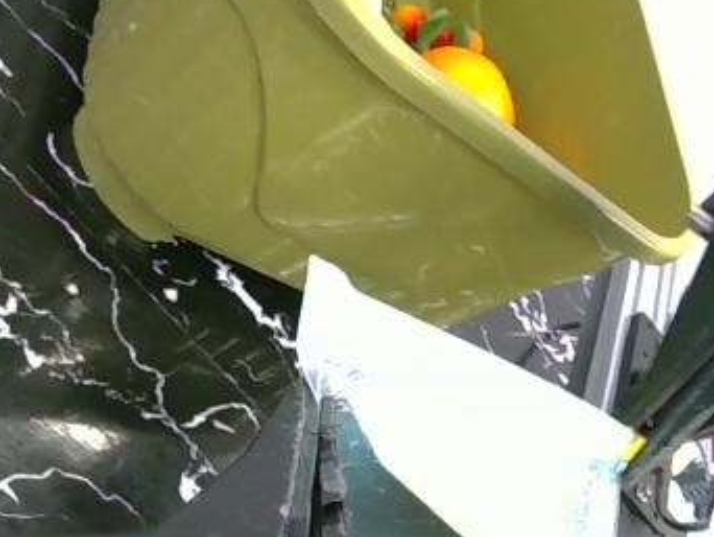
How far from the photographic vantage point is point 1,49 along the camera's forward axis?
0.360 meters

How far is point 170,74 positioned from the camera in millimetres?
304

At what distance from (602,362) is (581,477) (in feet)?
1.379

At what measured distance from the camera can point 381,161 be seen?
11.67 inches

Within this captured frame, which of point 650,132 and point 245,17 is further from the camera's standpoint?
point 650,132

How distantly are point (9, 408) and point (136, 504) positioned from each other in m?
0.062

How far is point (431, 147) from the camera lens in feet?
0.937

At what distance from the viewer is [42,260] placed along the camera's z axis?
0.331 meters

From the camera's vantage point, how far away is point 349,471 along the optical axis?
4.14 inches

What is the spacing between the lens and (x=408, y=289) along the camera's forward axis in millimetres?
392

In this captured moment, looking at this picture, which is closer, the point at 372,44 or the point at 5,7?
the point at 372,44

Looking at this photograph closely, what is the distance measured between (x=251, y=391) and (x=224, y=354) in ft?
0.072

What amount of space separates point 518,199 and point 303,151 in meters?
0.084

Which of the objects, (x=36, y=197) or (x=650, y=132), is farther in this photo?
(x=650, y=132)

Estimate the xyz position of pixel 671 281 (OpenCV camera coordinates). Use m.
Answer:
(0.314, 0.013, 0.823)

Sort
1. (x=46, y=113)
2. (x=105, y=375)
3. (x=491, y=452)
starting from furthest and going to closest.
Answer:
1. (x=46, y=113)
2. (x=105, y=375)
3. (x=491, y=452)

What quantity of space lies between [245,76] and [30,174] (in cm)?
12.0

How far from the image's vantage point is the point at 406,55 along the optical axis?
9.99 inches

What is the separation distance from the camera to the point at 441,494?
7.68 inches

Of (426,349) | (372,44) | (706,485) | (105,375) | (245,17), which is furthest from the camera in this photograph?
(706,485)

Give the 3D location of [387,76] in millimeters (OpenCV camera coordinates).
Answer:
(9, -59, 257)

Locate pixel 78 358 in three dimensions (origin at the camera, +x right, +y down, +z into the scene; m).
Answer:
(-0.113, 0.036, 0.324)

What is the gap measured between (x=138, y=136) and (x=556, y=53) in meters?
0.294
